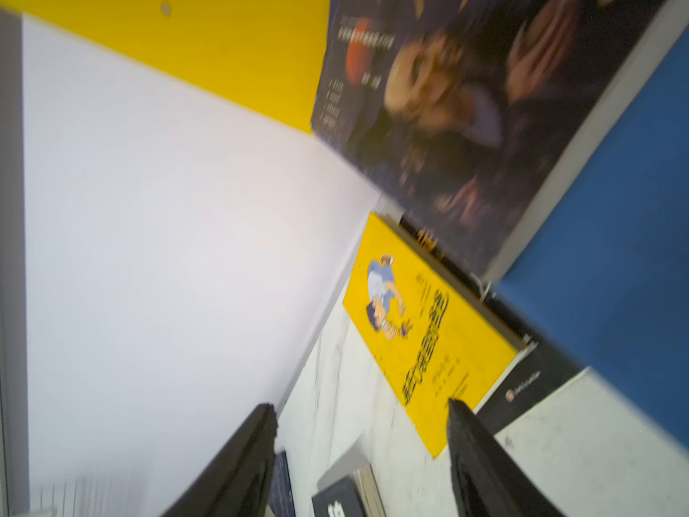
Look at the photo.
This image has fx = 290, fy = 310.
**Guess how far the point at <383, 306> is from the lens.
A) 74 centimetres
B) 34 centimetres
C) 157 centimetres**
B)

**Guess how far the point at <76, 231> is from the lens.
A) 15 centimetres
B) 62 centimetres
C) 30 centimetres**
C)

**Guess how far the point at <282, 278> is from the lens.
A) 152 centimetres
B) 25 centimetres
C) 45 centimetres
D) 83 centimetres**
C)

